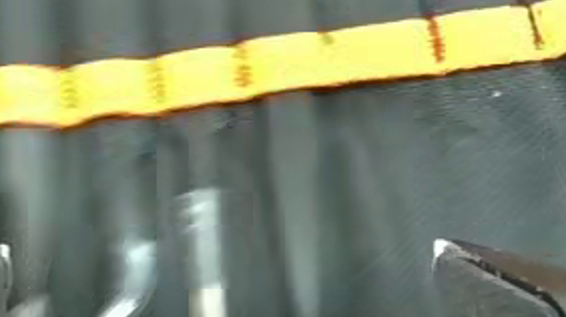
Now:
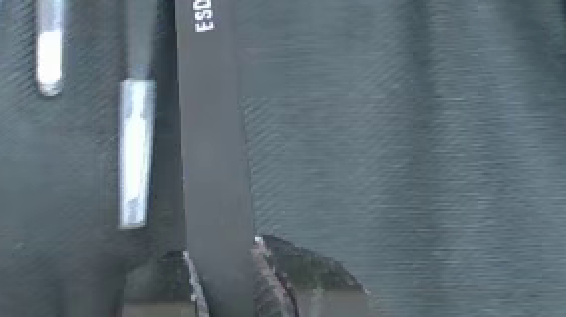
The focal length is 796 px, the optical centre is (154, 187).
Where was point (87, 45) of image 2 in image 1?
[251, 295]
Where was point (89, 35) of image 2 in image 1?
[252, 284]
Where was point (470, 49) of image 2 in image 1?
out of view
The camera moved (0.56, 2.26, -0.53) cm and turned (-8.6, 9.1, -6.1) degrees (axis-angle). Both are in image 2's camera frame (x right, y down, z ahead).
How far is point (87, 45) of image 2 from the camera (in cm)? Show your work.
In image 1: (251, 295)
Lens distortion: small
Without the rotation = (251, 295) rotated by (8.6, -9.1, 6.1) degrees = (118, 177)
Disparity in y = 177 - 45 = 132 px
Pixels from centre = 177 - 187 = -10 px
Depth = (focal length · move down - pixels from centre · move ahead) / disparity = (796 · 2.26 - (-10) · (-0.53)) / 132 = (1798.96 - 5.3) / 132 = 1793.66 / 132 = 13.6 cm
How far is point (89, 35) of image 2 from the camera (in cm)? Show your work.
In image 1: (252, 284)
Lens distortion: small
Without the rotation = (252, 284) rotated by (8.6, -9.1, 6.1) degrees = (120, 167)
Disparity in y = 167 - 35 = 132 px
Pixels from centre = 167 - 187 = -20 px
Depth = (focal length · move down - pixels from centre · move ahead) / disparity = (796 · 2.26 - (-20) · (-0.53)) / 132 = (1798.96 - 10.6) / 132 = 1788.36 / 132 = 13.5 cm
